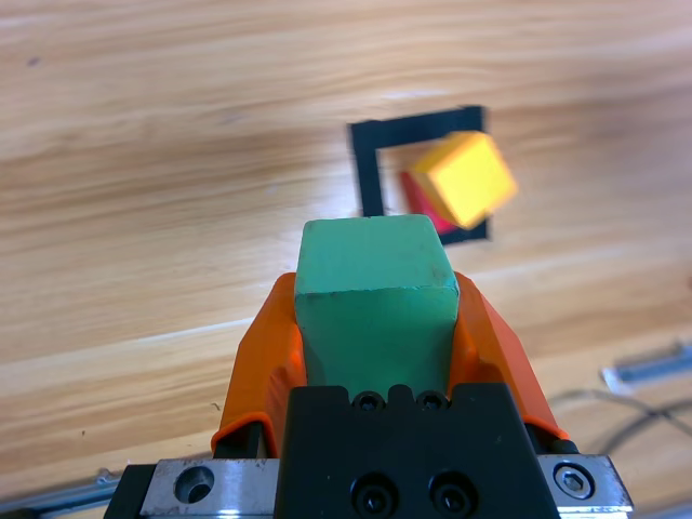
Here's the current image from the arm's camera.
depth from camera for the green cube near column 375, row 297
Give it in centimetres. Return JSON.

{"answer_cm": 11.2}

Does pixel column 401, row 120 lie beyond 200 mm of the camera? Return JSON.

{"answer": true}

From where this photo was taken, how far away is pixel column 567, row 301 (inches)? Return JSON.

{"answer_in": 14.4}

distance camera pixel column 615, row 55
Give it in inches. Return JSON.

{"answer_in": 12.3}

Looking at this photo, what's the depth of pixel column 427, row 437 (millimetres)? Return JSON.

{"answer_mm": 73}

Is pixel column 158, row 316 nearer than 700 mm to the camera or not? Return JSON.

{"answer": true}

